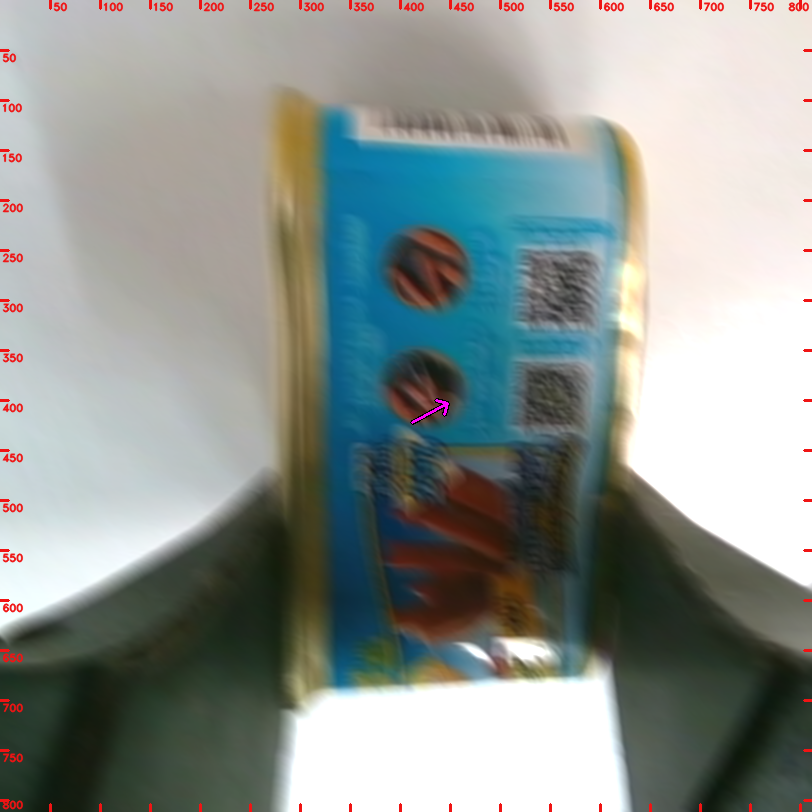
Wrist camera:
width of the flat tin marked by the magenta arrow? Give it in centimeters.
4.9 cm
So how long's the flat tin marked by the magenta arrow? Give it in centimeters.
8.2 cm
